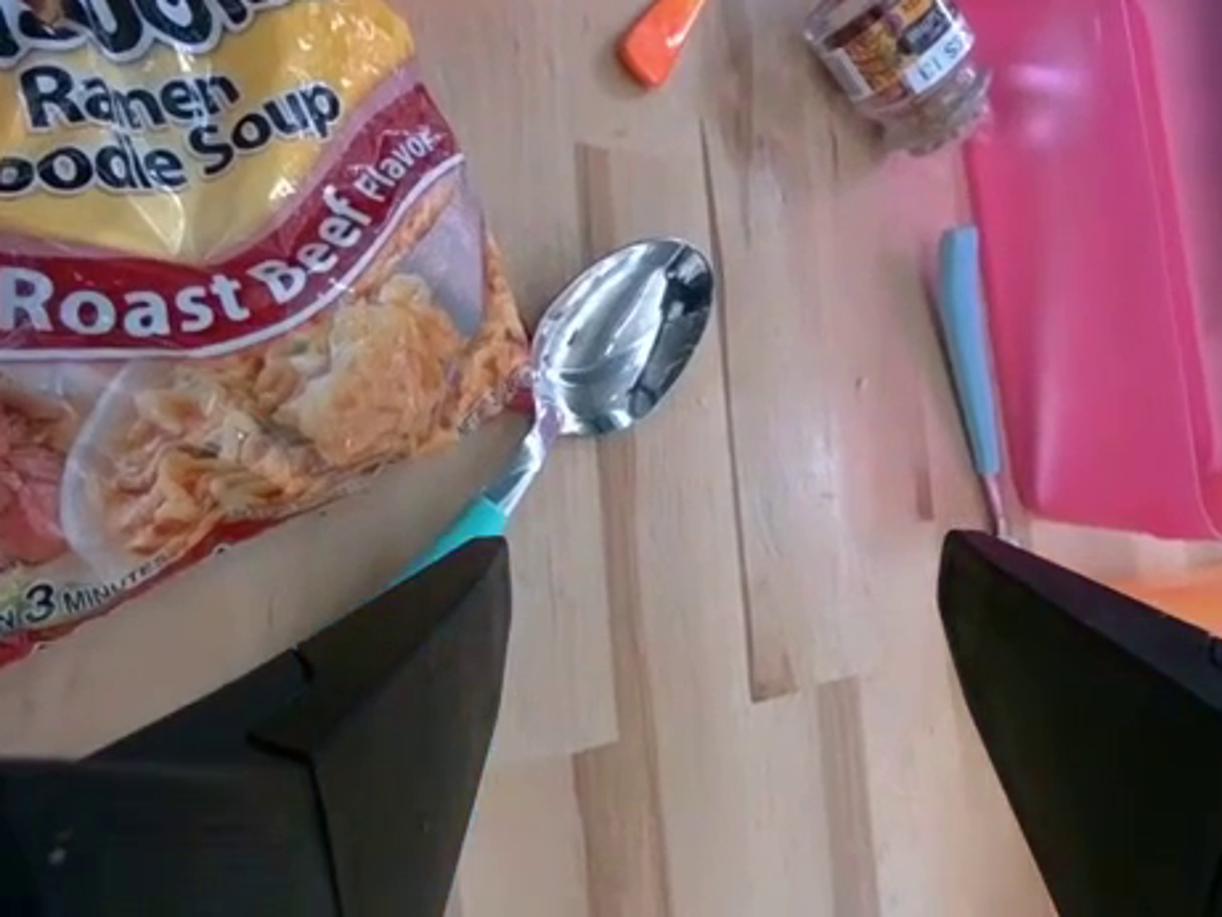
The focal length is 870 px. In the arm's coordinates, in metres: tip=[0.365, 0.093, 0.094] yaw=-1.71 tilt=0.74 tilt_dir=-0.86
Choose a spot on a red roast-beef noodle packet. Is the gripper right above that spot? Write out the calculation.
Red roast-beef noodle packet: pixel (115, 311)
Spot straight below the gripper: (467, 580)
Offset right in the image ≈ -0.072 m
Offset up in the image ≈ 0.039 m
Image right, in the arm's axes = (cos(yaw), sin(yaw)) = (cos(-1.71), sin(-1.71)) = (-0.139, -0.990)
Image up, in the arm's axes = (-sin(yaw), cos(yaw)) = (0.990, -0.139)
Move = offset right * image right + offset up * image up = -0.072 * (-0.139, -0.990) + 0.039 * (0.990, -0.139) = (0.049, 0.066) m
Goal = tip + move = (0.365, 0.093) + (0.049, 0.066) = (0.414, 0.159) m
Distance to move = sqrt(0.049^2 + 0.066^2) = 0.082 m
Lined up (within 0.02 m)? 0.082 >= 0.02, so no
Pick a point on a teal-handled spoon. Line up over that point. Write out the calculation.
Teal-handled spoon: pixel (618, 348)
Spot straight below the gripper: (467, 580)
Offset right in the image ≈ 0.030 m
Offset up in the image ≈ 0.057 m
Image right, in the arm's axes = (cos(yaw), sin(yaw)) = (cos(-1.71), sin(-1.71)) = (-0.139, -0.990)
Image up, in the arm's axes = (-sin(yaw), cos(yaw)) = (0.990, -0.139)
Move = offset right * image right + offset up * image up = 0.030 * (-0.139, -0.990) + 0.057 * (0.990, -0.139) = (0.052, -0.038) m
Goal = tip + move = (0.365, 0.093) + (0.052, -0.038) = (0.417, 0.055) m
Distance to move = sqrt(0.052^2 + (-0.038)^2) = 0.064 m
Lined up to begin with (within 0.02 m)? 0.064 >= 0.02, so no
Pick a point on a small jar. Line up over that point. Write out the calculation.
Small jar: pixel (894, 41)
Spot straight below the gripper: (467, 580)
Offset right in the image ≈ 0.115 m
Offset up in the image ≈ 0.160 m
Image right, in the arm's axes = (cos(yaw), sin(yaw)) = (cos(-1.71), sin(-1.71)) = (-0.139, -0.990)
Image up, in the arm's axes = (-sin(yaw), cos(yaw)) = (0.990, -0.139)
Move = offset right * image right + offset up * image up = 0.115 * (-0.139, -0.990) + 0.160 * (0.990, -0.139) = (0.142, -0.136) m
Goal = tip + move = (0.365, 0.093) + (0.142, -0.136) = (0.507, -0.043) m
Distance to move = sqrt(0.142^2 + (-0.136)^2) = 0.197 m
Lined up to begin with (within 0.02 m)? 0.197 >= 0.02, so no
